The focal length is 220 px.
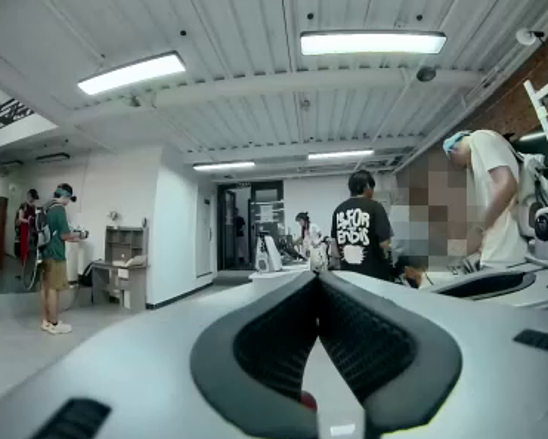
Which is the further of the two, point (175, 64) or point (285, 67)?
point (285, 67)

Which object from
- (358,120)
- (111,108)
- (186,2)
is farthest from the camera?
(358,120)

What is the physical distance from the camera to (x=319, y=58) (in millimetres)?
1855

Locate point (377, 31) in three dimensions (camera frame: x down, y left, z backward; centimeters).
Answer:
(-133.0, -71.7, -112.1)

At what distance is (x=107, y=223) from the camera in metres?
3.645

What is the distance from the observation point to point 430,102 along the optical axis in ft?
8.177

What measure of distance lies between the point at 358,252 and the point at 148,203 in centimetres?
342.1

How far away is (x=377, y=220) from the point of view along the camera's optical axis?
1.526 meters

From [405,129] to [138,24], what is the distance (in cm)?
424.1

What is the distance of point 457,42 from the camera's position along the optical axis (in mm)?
1335

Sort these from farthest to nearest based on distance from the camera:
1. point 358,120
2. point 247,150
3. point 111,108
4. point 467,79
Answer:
point 247,150 > point 358,120 > point 111,108 > point 467,79

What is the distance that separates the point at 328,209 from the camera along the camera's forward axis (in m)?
4.680

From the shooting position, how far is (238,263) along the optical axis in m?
5.331

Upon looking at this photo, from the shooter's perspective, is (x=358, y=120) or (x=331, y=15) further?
(x=358, y=120)

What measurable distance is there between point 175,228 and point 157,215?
1.842 feet

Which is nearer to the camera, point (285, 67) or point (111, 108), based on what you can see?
point (285, 67)

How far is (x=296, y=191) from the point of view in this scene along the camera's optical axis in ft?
15.691

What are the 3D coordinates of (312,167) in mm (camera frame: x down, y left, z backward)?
(-1082, -803, -4587)

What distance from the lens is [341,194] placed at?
4.677m

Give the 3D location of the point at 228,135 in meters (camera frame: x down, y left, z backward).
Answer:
(-1.423, 0.827, -3.692)

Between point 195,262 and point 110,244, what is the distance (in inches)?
69.18

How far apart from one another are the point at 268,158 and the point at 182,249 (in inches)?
96.16

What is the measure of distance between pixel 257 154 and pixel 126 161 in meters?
2.451
